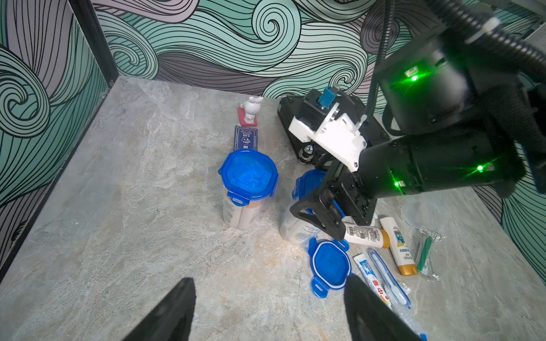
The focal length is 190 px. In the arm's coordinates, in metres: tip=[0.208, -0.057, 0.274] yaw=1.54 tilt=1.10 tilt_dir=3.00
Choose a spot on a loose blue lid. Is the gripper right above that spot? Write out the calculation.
Loose blue lid: at (329, 265)
Spot straight below the gripper: (231, 307)
Gap right in the image: about 0.183 m
Gap up in the image: about 0.066 m
Image right, in the arm's axes = (cos(yaw), sin(yaw)) = (cos(1.54), sin(1.54)) = (0.031, 1.000)
Image up, in the arm's axes = (-sin(yaw), cos(yaw)) = (-1.000, 0.031)
Move = gap right * image right + gap up * image up = 0.183 * (0.031, 1.000) + 0.066 * (-1.000, 0.031) = (-0.060, 0.185) m
Goal = tip + move = (0.208, -0.057) + (-0.060, 0.185) = (0.148, 0.128) m
Length of the move = sqrt((-0.060)^2 + 0.185^2) = 0.194 m
Lined up (within 0.02 m)? 0.194 >= 0.02, so no
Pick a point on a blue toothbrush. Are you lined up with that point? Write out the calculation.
Blue toothbrush: at (387, 277)
Spot straight below the gripper: (231, 307)
Gap right in the image: about 0.308 m
Gap up in the image: about 0.049 m
Image right, in the arm's axes = (cos(yaw), sin(yaw)) = (cos(1.54), sin(1.54)) = (0.031, 1.000)
Image up, in the arm's axes = (-sin(yaw), cos(yaw)) = (-1.000, 0.031)
Move = gap right * image right + gap up * image up = 0.308 * (0.031, 1.000) + 0.049 * (-1.000, 0.031) = (-0.039, 0.310) m
Goal = tip + move = (0.208, -0.057) + (-0.039, 0.310) = (0.169, 0.253) m
Length of the move = sqrt((-0.039)^2 + 0.310^2) = 0.312 m
Lined up (within 0.02 m)? 0.312 >= 0.02, so no
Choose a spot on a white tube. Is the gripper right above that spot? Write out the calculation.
White tube: at (363, 234)
Spot straight below the gripper: (231, 307)
Gap right in the image: about 0.270 m
Gap up in the image: about 0.126 m
Image right, in the arm's axes = (cos(yaw), sin(yaw)) = (cos(1.54), sin(1.54)) = (0.031, 1.000)
Image up, in the arm's axes = (-sin(yaw), cos(yaw)) = (-1.000, 0.031)
Move = gap right * image right + gap up * image up = 0.270 * (0.031, 1.000) + 0.126 * (-1.000, 0.031) = (-0.118, 0.274) m
Goal = tip + move = (0.208, -0.057) + (-0.118, 0.274) = (0.090, 0.217) m
Length of the move = sqrt((-0.118)^2 + 0.274^2) = 0.298 m
Lined up (within 0.02 m)? 0.298 >= 0.02, so no
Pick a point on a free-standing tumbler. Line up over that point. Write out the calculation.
Free-standing tumbler: at (248, 177)
Spot straight below the gripper: (231, 307)
Gap right in the image: about -0.001 m
Gap up in the image: about 0.145 m
Image right, in the arm's axes = (cos(yaw), sin(yaw)) = (cos(1.54), sin(1.54)) = (0.031, 1.000)
Image up, in the arm's axes = (-sin(yaw), cos(yaw)) = (-1.000, 0.031)
Move = gap right * image right + gap up * image up = -0.001 * (0.031, 1.000) + 0.145 * (-1.000, 0.031) = (-0.145, 0.003) m
Goal = tip + move = (0.208, -0.057) + (-0.145, 0.003) = (0.063, -0.054) m
Length of the move = sqrt((-0.145)^2 + 0.003^2) = 0.145 m
Lined up already (within 0.02 m)? 0.145 >= 0.02, so no
